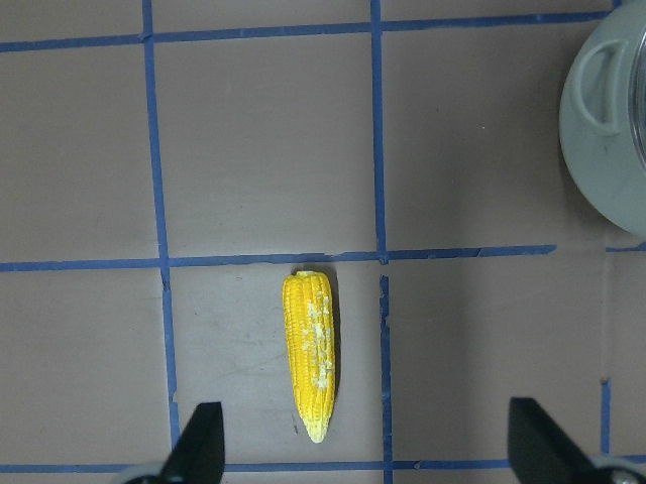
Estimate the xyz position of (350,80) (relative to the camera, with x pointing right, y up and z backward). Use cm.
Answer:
(2.6, 17.2, -49.2)

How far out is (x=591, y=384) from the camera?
1.686ft

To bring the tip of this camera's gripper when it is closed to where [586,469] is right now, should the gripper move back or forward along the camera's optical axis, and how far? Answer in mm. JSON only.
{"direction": "back", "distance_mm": 51}

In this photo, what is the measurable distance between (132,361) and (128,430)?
0.082 meters

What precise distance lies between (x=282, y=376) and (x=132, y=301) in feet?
0.613

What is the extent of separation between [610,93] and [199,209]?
1.307ft

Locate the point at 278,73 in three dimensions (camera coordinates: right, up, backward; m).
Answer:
(-0.050, 0.181, -0.494)

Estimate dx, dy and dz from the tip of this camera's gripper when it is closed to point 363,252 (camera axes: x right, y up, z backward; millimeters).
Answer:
(29, 48, -349)

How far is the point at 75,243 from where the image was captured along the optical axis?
51.9cm

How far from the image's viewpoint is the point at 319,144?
19.68 inches

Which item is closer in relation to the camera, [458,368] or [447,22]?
[447,22]

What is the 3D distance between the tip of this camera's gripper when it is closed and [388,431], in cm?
40.2

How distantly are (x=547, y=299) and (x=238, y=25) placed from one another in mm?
441

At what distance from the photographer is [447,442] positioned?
52.6 cm

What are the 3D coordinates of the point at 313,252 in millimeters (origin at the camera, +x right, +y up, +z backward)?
(-13, -10, -512)

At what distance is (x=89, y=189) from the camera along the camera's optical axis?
0.513m

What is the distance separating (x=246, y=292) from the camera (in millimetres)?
518

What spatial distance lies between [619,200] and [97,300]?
0.535m

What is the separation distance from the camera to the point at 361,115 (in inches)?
19.50

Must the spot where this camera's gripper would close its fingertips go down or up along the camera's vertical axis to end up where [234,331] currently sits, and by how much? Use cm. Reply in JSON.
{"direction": "down", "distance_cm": 4.0}

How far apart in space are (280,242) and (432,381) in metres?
0.229

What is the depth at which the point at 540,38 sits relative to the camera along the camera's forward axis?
1.577 ft

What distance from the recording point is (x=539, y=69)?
48.3cm
